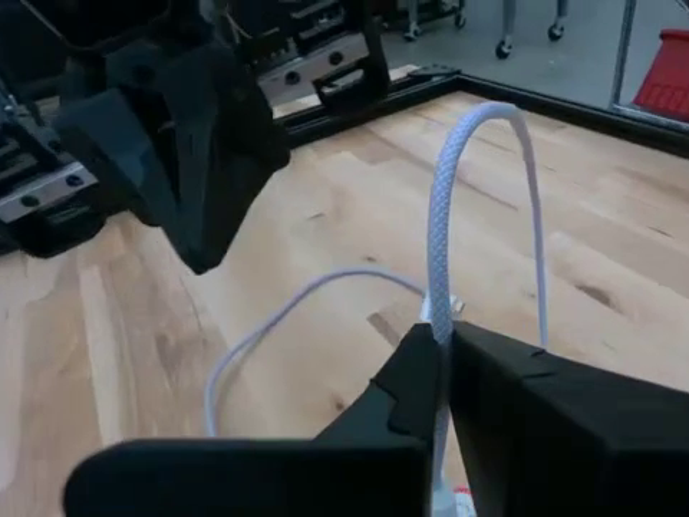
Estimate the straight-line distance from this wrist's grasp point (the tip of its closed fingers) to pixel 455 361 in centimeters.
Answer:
2.0

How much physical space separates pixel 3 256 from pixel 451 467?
489 mm

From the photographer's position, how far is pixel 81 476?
0.121 feet

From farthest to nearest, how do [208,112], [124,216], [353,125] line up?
[353,125], [124,216], [208,112]

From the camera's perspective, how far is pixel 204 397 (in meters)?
0.300

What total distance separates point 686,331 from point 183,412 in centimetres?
31.4

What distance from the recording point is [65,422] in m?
0.305

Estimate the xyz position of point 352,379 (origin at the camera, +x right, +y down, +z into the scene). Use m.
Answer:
(0.006, 0.076, 0.289)

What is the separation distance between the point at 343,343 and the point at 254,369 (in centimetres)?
6.1

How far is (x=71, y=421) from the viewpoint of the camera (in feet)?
0.997

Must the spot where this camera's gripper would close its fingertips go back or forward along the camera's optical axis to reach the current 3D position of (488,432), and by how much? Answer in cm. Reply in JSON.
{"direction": "back", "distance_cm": 3.9}

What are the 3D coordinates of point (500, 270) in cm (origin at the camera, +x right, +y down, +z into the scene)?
(11.9, 0.9, 34.5)

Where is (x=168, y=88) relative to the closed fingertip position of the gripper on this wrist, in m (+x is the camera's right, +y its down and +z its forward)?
(-0.083, -0.080, 0.065)

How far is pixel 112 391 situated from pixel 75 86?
0.211 meters

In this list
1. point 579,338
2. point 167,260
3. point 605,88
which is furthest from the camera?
point 605,88

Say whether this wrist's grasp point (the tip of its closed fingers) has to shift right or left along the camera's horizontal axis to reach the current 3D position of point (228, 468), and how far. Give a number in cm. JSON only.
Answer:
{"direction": "left", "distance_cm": 2.9}

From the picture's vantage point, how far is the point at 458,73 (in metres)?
0.689

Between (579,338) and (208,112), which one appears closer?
(208,112)

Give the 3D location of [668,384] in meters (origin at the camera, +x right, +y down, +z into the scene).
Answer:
(0.178, 0.069, 0.238)

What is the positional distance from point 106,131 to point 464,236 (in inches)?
11.21

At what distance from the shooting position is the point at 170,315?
37.4 centimetres

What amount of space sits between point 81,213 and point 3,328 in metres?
0.247

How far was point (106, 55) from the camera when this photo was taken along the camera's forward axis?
180 millimetres

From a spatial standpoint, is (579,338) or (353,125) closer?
(579,338)

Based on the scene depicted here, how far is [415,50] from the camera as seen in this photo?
3.805 meters

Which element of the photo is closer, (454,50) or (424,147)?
(424,147)

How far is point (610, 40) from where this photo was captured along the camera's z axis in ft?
10.627
